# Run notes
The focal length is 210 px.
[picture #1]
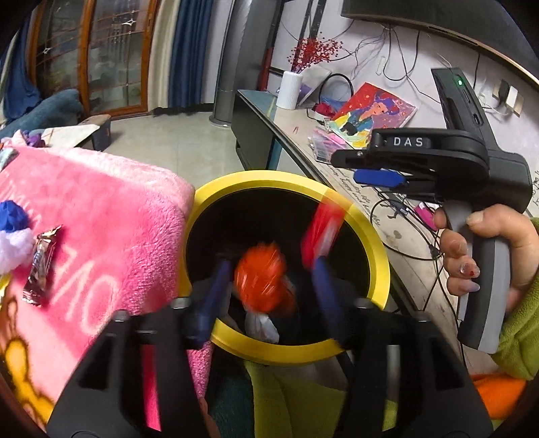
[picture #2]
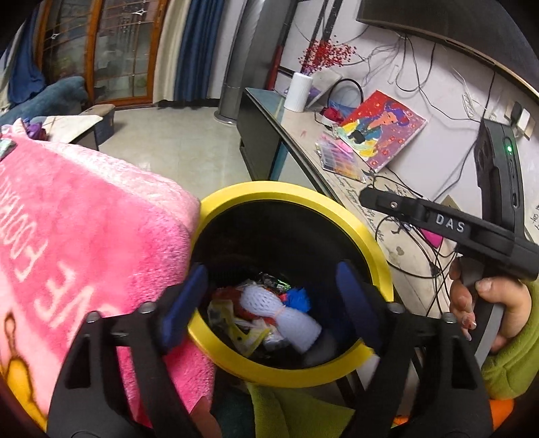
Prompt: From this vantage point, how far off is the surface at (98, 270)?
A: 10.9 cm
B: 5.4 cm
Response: A

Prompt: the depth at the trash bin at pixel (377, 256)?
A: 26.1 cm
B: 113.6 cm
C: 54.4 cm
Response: A

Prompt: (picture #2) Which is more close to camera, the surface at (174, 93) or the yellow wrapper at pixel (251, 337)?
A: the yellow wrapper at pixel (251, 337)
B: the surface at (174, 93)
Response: A

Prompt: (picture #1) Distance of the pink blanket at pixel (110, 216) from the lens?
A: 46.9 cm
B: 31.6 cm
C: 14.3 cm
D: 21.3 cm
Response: C

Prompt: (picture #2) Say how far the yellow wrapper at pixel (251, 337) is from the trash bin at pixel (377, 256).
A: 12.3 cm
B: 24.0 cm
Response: B

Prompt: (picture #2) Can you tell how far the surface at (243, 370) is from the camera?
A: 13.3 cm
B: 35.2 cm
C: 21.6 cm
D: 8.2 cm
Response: A

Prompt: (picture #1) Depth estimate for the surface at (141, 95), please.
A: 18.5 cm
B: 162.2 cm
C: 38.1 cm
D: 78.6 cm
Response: B

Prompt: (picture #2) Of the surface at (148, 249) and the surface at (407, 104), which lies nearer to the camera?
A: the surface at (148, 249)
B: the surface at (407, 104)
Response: A

